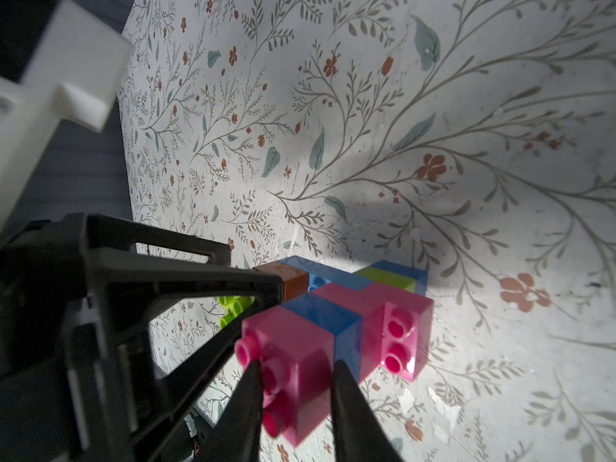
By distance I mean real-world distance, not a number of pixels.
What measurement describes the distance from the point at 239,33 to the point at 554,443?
1.221 feet

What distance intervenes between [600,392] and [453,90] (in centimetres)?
15.0

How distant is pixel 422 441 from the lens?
178mm

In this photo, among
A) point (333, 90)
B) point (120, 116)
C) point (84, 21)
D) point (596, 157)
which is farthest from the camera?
point (120, 116)

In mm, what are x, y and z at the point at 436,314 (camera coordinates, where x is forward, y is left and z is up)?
(163, -79, -48)

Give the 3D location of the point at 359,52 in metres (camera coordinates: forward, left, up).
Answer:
(0.178, -0.035, 0.115)

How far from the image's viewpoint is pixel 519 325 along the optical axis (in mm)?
136

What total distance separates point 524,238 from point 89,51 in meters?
0.193

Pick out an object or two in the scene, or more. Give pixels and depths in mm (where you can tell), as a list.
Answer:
- studded end pink brick (286, 335): 93 mm
- lime green brick (236, 302)

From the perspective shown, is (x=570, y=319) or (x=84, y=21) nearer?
(x=84, y=21)

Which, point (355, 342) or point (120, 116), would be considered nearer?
point (355, 342)

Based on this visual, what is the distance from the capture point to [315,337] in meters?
0.092

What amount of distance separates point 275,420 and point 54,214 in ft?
2.372

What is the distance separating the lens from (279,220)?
253mm

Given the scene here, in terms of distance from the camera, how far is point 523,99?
12.5 centimetres

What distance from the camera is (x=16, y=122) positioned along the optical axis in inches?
2.79

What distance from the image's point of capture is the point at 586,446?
0.409 feet

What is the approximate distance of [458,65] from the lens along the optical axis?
0.140 m
